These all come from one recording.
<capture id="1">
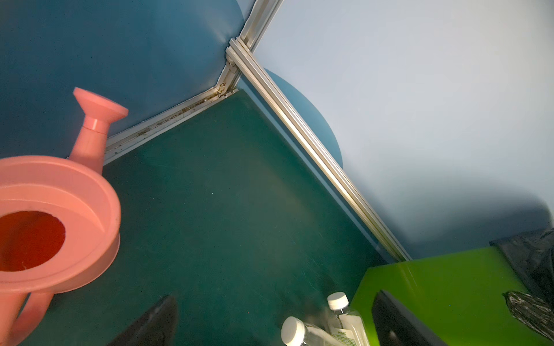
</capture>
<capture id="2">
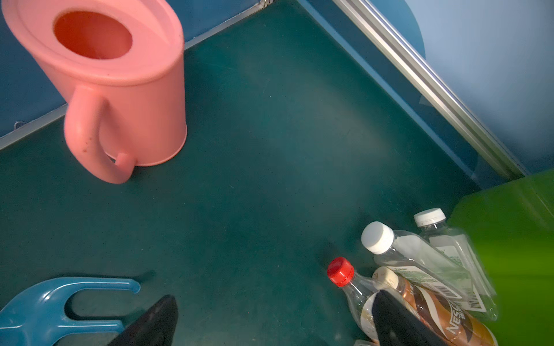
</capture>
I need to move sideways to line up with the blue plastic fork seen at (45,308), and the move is 18.2 cm left.
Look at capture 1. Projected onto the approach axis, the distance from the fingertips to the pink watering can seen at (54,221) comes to 6.2 cm.
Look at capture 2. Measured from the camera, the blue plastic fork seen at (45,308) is 15.5 cm away.
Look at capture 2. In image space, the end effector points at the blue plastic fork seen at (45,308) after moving down.
